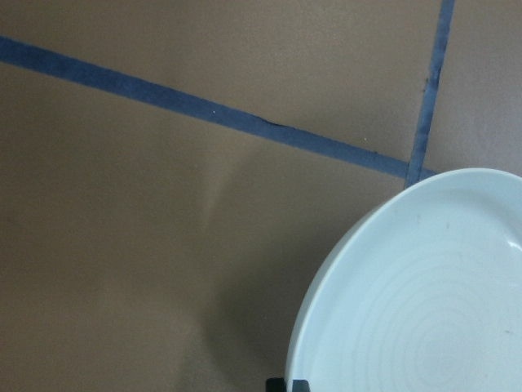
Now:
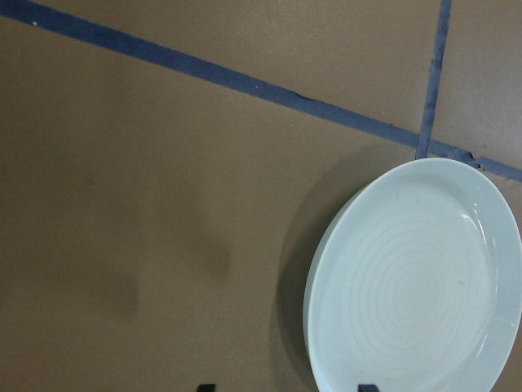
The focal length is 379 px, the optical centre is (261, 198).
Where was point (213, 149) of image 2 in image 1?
[161, 182]
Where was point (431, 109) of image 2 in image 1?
[424, 135]
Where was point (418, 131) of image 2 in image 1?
[408, 159]
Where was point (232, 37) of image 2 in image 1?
[185, 56]
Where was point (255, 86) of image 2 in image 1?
[213, 111]
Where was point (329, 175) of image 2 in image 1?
[300, 210]
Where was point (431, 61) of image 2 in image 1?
[426, 80]
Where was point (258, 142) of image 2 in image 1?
[216, 174]
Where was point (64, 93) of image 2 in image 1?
out of view
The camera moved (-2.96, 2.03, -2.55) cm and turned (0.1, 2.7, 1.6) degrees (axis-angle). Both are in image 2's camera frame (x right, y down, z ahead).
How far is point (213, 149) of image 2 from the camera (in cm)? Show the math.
Match in image 1: (161, 182)
Lens distortion: small
With the camera's turn undone = (161, 182) rotated by (-0.1, -2.7, -1.6) degrees = (141, 186)
Disparity in x = 141 - 213 = -72 px
Pixels from centre = 141 - 261 = -120 px
Depth = (focal length * move right - pixels from centre * move ahead) / disparity = (379 * (-2.96) - (-120) * (-2.55)) / (-72) = (-1121.84 - 306) / (-72) = -1427.84 / (-72) = 19.8 cm
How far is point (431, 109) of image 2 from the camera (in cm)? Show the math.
Match in image 1: (424, 135)
Lens distortion: small
With the camera's turn undone = (424, 135) rotated by (-0.1, -2.7, -1.6) degrees = (401, 133)
Disparity in x = 401 - 431 = -30 px
Pixels from centre = 401 - 261 = 140 px
Depth = (focal length * move right - pixels from centre * move ahead) / disparity = (379 * (-2.96) - 140 * (-2.55)) / (-30) = (-1121.84 - (-357)) / (-30) = -764.84 / (-30) = 25.5 cm
